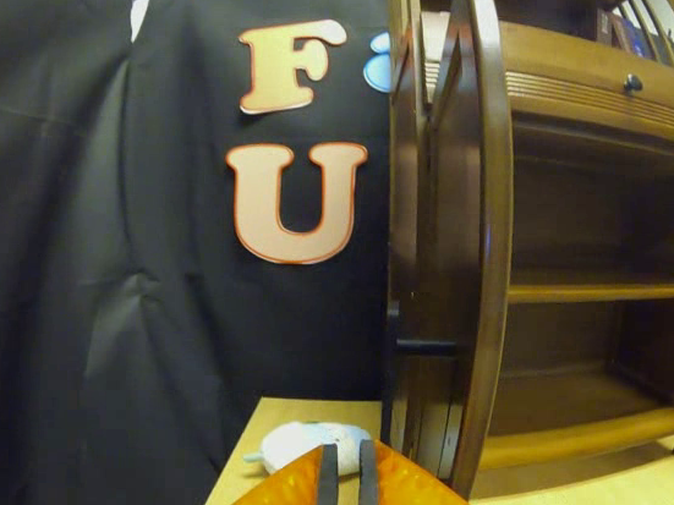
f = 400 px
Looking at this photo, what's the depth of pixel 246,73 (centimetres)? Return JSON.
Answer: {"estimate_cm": 90.8}
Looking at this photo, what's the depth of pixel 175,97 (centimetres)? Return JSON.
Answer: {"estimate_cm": 91.1}
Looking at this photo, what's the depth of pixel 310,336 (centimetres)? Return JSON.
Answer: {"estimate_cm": 97.3}
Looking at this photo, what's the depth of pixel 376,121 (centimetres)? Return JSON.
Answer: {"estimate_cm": 90.0}
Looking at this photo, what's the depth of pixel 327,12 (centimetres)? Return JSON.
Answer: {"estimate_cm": 90.7}
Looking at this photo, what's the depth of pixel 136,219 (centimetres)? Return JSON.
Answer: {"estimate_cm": 86.6}
